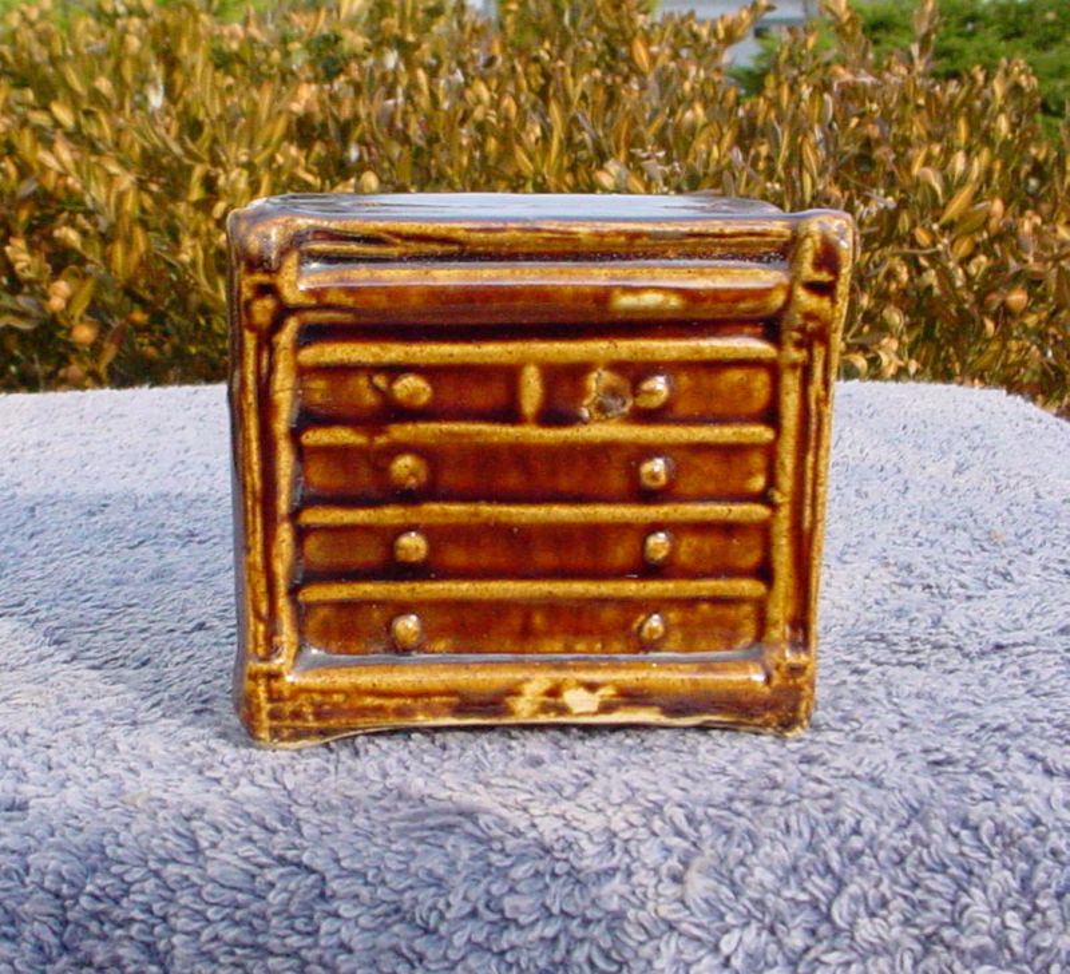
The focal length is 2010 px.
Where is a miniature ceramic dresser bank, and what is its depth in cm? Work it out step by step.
Position in the image: (528, 462)
Opposite edges: (240, 499), (828, 419)
Size in the image = √((828 − 240)² + (499 − 419)²) = 593 px
Actual size ≈ 9.0 cm
Depth = focal length × actual size ÷ size in the image = 2010 × 9.0 ÷ 593 = 30.5 cm
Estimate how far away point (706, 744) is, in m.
0.31
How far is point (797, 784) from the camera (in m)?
0.29
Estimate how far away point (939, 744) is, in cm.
30.3
